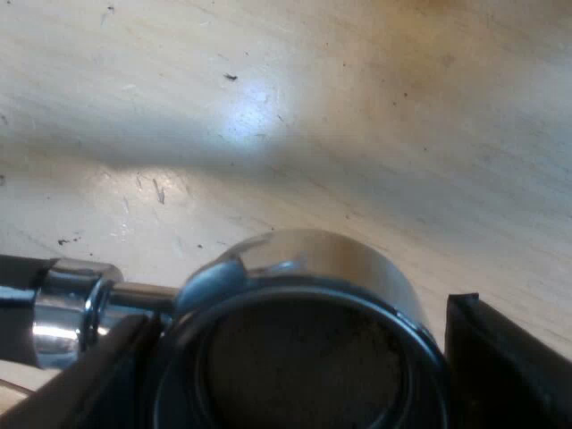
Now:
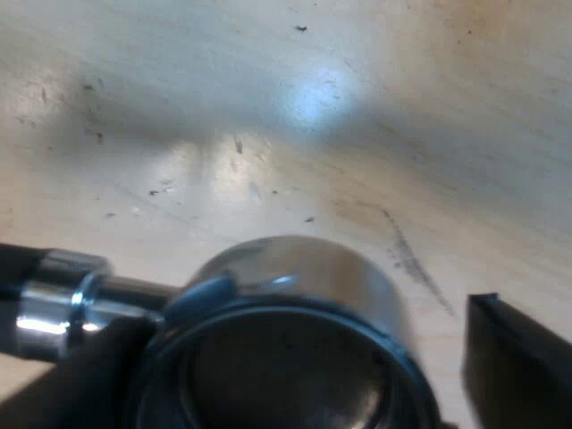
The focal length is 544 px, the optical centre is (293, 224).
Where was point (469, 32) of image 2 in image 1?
[405, 94]
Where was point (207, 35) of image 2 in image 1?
[128, 76]
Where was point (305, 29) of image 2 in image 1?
[235, 78]
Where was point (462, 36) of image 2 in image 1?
[398, 97]
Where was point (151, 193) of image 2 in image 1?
[60, 242]
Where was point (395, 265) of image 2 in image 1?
hidden
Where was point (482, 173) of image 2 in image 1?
[414, 236]
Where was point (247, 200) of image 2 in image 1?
[168, 253]
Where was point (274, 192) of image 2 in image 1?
[199, 246]
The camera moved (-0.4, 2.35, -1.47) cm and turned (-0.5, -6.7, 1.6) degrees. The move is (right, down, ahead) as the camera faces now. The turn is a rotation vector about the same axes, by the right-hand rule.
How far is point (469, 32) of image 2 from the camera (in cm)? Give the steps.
Match in image 1: (405, 94)
Lens distortion: small
With the camera's turn undone = (405, 94) rotated by (0.5, 6.7, -1.6) degrees = (470, 81)
Parallax in y = 81 - 32 = 49 px
Pixels from centre = 81 - 224 = -143 px
Depth = (focal length * move down - pixels from centre * move ahead) / parallax = (544 * 2.35 - (-143) * (-1.47)) / 49 = (1278.4 - 210.21) / 49 = 1068.19 / 49 = 21.8 cm
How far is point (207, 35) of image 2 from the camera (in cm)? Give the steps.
Match in image 1: (128, 76)
Lens distortion: small
With the camera's turn undone = (128, 76) rotated by (0.5, 6.7, -1.6) degrees = (191, 79)
Parallax in y = 79 - 35 = 44 px
Pixels from centre = 79 - 224 = -145 px
Depth = (focal length * move down - pixels from centre * move ahead) / parallax = (544 * 2.35 - (-145) * (-1.47)) / 44 = (1278.4 - 213.15) / 44 = 1065.25 / 44 = 24.2 cm
